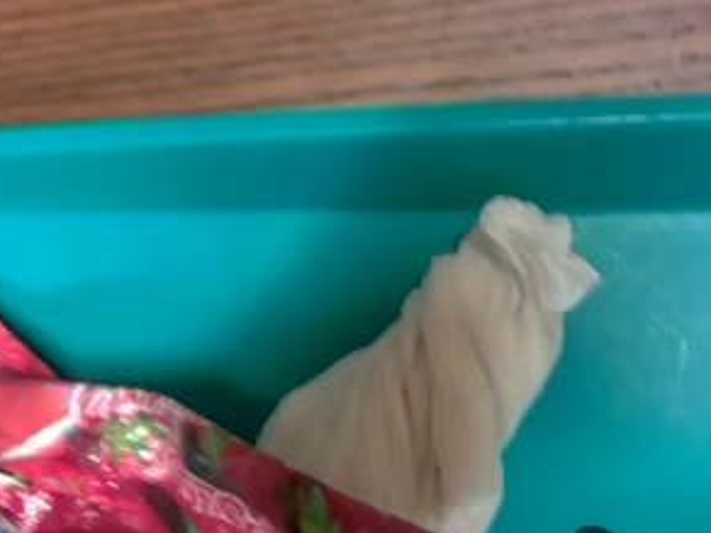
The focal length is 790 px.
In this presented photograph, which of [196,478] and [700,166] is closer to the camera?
[196,478]

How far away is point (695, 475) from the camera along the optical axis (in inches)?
5.69

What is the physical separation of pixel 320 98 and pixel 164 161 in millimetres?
35

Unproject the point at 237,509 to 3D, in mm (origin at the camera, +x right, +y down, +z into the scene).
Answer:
(-17, 35, 113)

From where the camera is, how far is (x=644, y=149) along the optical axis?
13.7 centimetres

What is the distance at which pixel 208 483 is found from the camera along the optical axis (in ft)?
0.384

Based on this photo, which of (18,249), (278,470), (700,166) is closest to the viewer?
(278,470)

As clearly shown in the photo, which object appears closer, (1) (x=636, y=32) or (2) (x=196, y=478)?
(2) (x=196, y=478)

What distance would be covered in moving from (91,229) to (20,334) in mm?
28

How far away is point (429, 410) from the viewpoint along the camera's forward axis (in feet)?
0.396

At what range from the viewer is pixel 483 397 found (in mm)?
120

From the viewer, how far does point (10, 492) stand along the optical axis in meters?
0.138

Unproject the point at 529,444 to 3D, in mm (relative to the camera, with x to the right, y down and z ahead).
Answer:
(31, 32, 149)

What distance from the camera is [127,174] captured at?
14.9cm

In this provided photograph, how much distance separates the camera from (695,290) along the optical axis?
14.6cm

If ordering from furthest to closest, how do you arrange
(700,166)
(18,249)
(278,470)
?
1. (18,249)
2. (700,166)
3. (278,470)

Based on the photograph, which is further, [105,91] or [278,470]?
[105,91]

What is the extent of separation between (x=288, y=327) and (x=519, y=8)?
2.93 inches

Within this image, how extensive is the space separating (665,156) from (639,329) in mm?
30

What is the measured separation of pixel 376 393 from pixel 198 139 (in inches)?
2.14

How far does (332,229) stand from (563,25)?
57 mm

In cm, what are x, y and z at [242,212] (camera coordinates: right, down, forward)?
(-2.3, -1.1, 15.8)

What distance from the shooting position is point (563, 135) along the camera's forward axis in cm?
13.2
